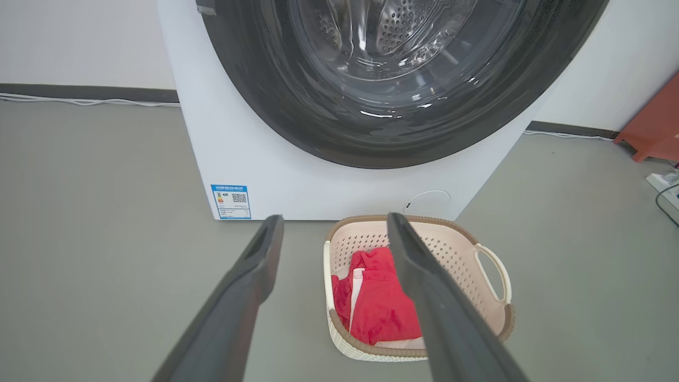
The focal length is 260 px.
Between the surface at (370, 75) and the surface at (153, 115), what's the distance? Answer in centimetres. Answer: 90.9
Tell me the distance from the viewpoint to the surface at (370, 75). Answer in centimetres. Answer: 41.1
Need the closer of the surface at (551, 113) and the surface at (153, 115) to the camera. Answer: surface at (153, 115)
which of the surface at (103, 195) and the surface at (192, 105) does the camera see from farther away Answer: surface at (103, 195)
